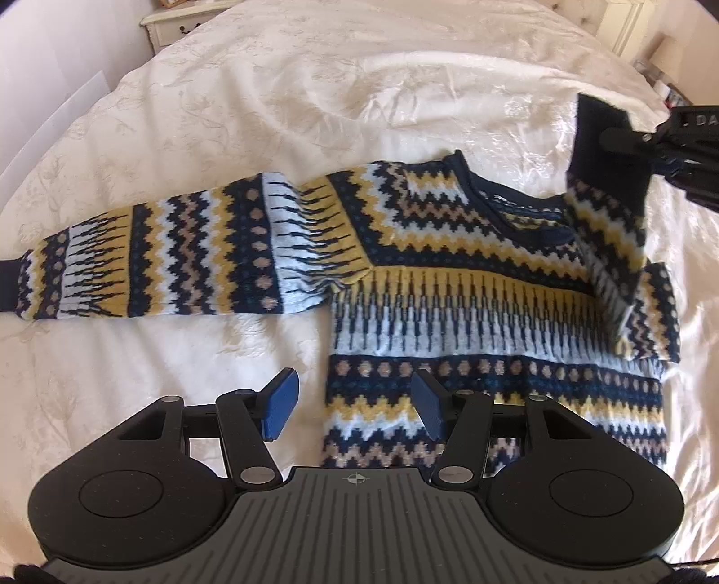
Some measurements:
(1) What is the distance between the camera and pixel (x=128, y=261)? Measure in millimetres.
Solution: 253 millimetres
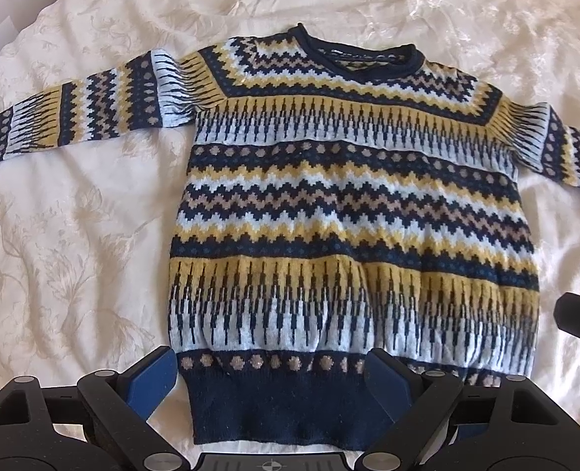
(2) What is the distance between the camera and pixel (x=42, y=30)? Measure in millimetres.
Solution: 516 millimetres
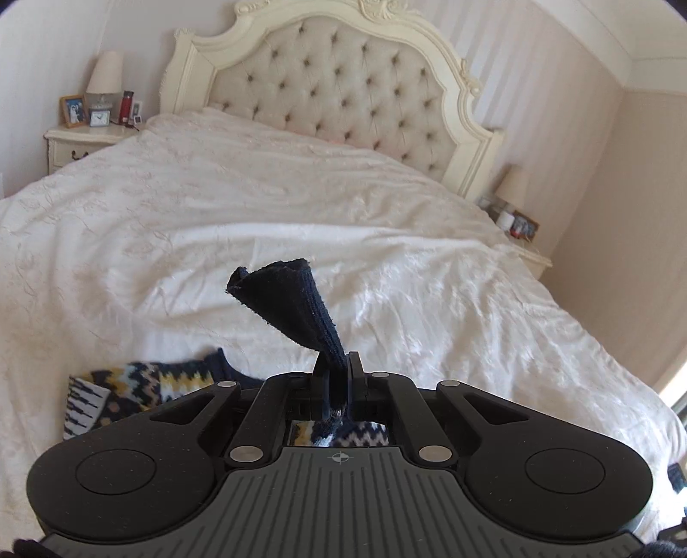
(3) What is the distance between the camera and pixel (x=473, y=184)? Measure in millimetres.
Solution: 1668 millimetres
